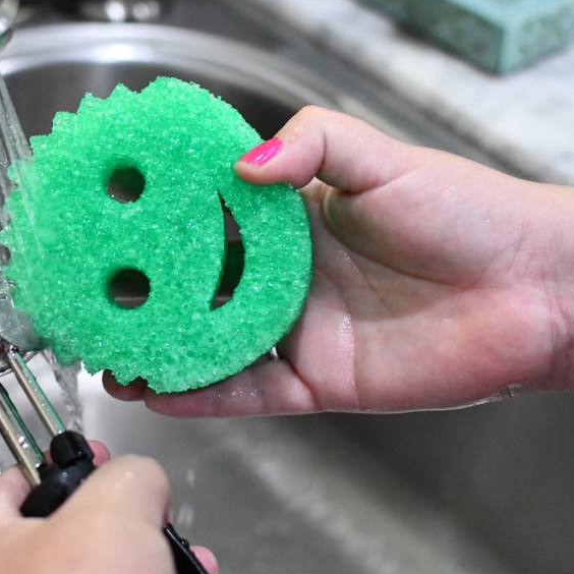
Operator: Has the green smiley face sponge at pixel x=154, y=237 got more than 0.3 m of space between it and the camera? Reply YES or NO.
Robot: YES
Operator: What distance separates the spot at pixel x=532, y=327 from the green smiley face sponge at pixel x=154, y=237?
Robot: Roughly 0.139 m
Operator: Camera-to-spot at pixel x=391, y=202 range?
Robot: Roughly 0.511 m
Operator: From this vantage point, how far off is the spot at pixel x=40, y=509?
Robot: Roughly 0.450 m
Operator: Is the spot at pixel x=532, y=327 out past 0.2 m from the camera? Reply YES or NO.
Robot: YES
